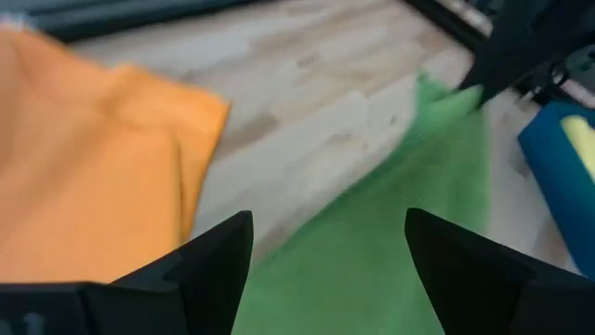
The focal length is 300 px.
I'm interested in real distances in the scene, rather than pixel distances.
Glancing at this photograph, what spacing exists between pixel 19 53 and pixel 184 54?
0.540 feet

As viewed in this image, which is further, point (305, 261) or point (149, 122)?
point (149, 122)

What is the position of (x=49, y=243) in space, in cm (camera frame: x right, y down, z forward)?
(-20.1, 5.8, 23.8)

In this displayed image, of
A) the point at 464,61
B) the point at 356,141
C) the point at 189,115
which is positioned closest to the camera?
the point at 189,115

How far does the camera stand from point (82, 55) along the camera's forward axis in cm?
34.5

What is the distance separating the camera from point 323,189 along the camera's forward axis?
0.337m

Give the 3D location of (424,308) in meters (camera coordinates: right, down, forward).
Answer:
(0.120, 0.133, 0.288)

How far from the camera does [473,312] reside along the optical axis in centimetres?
7.1

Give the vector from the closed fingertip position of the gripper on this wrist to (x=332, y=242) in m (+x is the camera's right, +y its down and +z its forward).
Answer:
(0.022, 0.052, 0.190)

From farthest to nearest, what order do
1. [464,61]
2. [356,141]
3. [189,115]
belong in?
[464,61] → [356,141] → [189,115]

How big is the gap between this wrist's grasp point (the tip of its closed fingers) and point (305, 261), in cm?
18.5

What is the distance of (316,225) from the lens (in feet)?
1.011

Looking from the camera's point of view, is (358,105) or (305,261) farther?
(358,105)

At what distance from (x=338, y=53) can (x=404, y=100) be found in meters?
0.129

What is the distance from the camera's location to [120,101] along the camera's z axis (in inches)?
12.57

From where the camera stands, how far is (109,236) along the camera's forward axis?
25.1 centimetres

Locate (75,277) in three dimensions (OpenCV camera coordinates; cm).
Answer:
(-17.2, 8.2, 22.8)

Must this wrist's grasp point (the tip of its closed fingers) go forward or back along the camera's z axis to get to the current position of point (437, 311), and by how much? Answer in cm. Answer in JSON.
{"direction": "back", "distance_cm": 2.3}

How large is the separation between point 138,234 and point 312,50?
35.8 centimetres

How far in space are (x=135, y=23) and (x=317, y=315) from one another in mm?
413

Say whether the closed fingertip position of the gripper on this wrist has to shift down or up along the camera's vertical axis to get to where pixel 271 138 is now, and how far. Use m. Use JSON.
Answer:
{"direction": "up", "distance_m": 0.057}

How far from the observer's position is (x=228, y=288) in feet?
0.264

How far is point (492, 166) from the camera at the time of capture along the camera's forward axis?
1.435 ft

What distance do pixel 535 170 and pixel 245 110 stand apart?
433mm

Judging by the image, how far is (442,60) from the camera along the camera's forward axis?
56.3 centimetres

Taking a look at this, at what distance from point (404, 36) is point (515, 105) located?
9.38 inches
